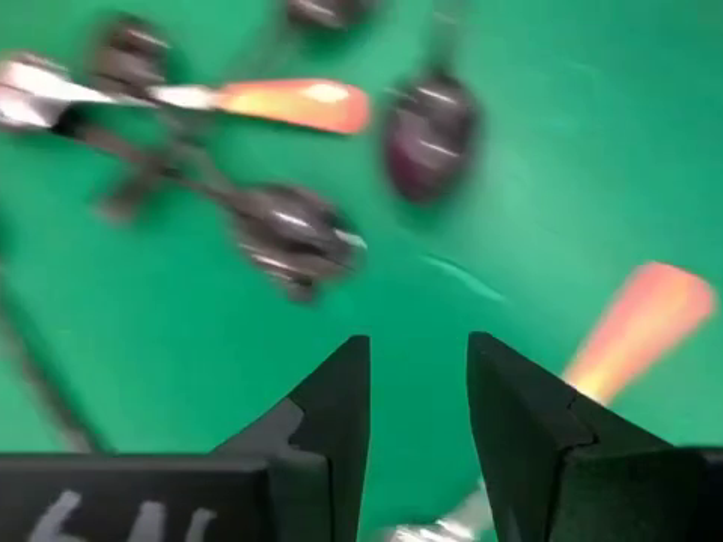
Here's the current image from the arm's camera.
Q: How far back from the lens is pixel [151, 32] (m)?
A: Roughly 0.231 m from the viewpoint.
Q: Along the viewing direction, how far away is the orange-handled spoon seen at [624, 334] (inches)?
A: Somewhere near 7.6 in.
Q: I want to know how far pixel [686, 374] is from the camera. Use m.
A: 0.189 m.
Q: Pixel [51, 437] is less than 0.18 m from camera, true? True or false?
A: False
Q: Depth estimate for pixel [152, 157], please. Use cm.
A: Roughly 23.2 cm.
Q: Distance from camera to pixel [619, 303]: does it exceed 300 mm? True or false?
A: False
